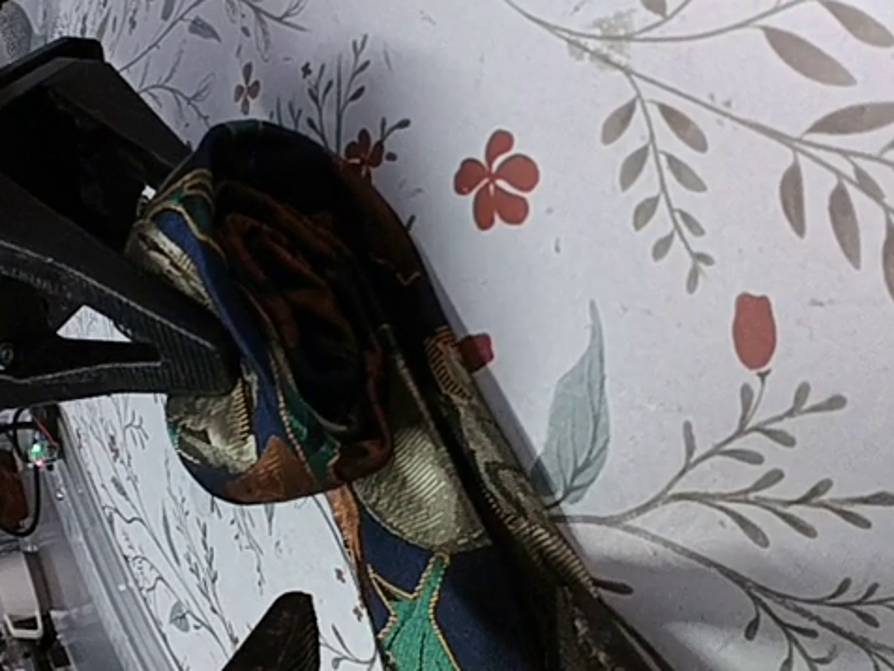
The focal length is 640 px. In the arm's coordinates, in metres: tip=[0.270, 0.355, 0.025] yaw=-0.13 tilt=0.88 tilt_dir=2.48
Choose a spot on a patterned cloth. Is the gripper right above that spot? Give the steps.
Patterned cloth: at (357, 407)
Going straight down, the gripper lands at: (461, 598)
Offset right in the picture: about -0.018 m
Offset up in the picture: about 0.032 m
Picture right, in the arm's axes = (cos(yaw), sin(yaw)) = (cos(-0.13), sin(-0.13)) = (0.992, -0.130)
Picture up, in the arm's axes = (-sin(yaw), cos(yaw)) = (0.130, 0.992)
Move = offset right * picture right + offset up * picture up = -0.018 * (0.992, -0.130) + 0.032 * (0.130, 0.992) = (-0.014, 0.034) m
Target = tip + move = (0.270, 0.355) + (-0.014, 0.034) = (0.256, 0.389) m
Distance to move = sqrt((-0.014)^2 + 0.034^2) = 0.037 m
Lined up (within 0.02 m)? 0.037 >= 0.02, so no
